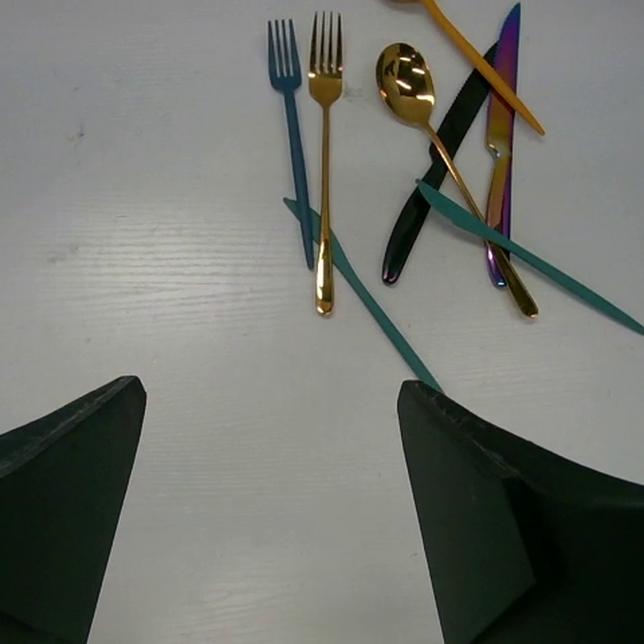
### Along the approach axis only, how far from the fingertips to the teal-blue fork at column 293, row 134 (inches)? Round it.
10 in.

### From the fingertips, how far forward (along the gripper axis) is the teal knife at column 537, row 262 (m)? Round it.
0.18 m.

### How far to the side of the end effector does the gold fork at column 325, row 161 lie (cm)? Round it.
3 cm right.

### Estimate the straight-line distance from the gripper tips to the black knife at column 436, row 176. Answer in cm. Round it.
27 cm.

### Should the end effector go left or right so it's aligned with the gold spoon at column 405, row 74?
Right.

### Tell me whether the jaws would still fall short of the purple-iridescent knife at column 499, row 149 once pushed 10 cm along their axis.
Yes.

